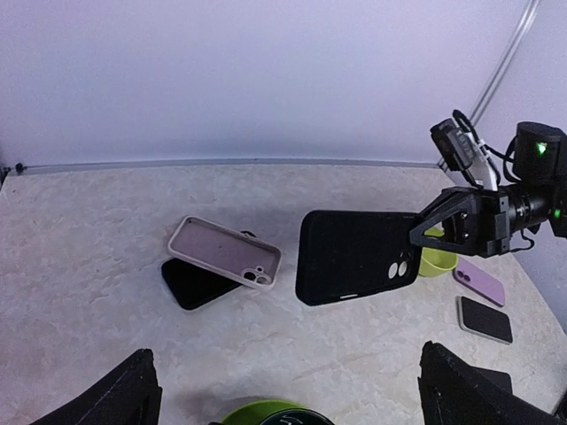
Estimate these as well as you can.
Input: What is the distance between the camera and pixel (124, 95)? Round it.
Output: That's 45 cm.
